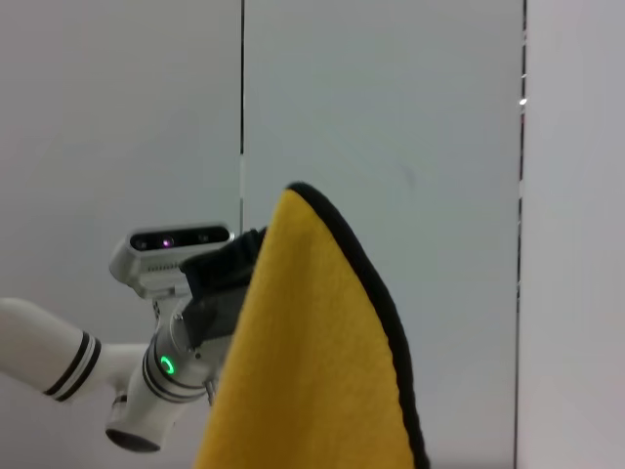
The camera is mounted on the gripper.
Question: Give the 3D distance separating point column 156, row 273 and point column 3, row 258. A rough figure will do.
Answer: 0.40 m

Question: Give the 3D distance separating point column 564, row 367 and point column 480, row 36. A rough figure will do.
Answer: 0.45 m

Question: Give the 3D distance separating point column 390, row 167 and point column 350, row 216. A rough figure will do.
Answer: 0.09 m

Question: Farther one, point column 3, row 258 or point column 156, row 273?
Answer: point column 3, row 258

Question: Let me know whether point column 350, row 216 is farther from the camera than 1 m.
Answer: nope

